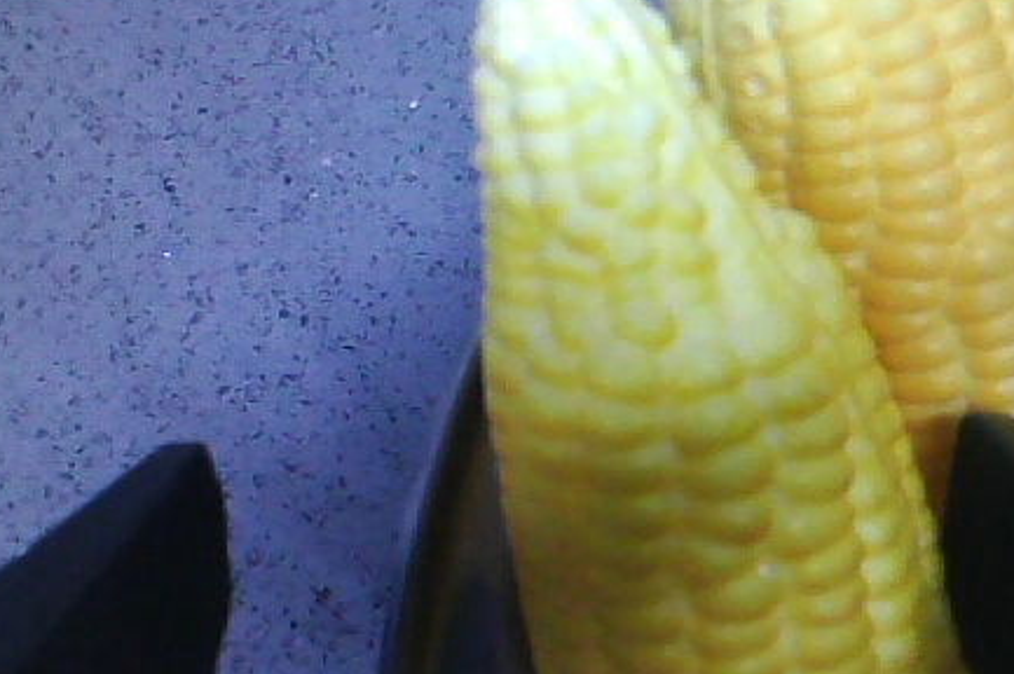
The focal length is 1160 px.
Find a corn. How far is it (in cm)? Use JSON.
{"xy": [727, 534], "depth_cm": 9.9}
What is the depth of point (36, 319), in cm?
28.8
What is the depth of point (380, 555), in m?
0.26
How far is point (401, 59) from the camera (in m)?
0.32
